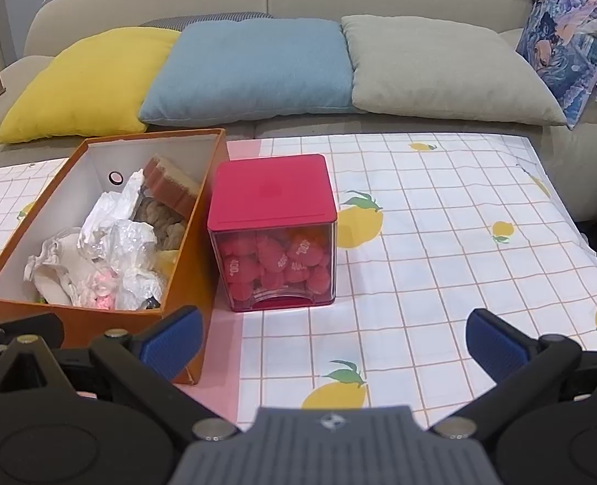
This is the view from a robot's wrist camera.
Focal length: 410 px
Operator: Estimate the camera's range to point (95, 197).
A. 14.0 centimetres
B. 55.7 centimetres
C. 111.1 centimetres
D. 27.9 centimetres
Robot: B. 55.7 centimetres
Operator: Which of these two is further from the camera: point (91, 321), point (133, 10)?
A. point (133, 10)
B. point (91, 321)
Robot: A. point (133, 10)
Operator: Checking: how far is point (235, 396) from my camera right now?
A. 37.0 centimetres
B. 80.1 centimetres
C. 173.7 centimetres
Robot: A. 37.0 centimetres
Operator: Which of point (241, 102) and point (49, 9) is at the greater distance from the camera?
A. point (241, 102)
B. point (49, 9)
Robot: B. point (49, 9)
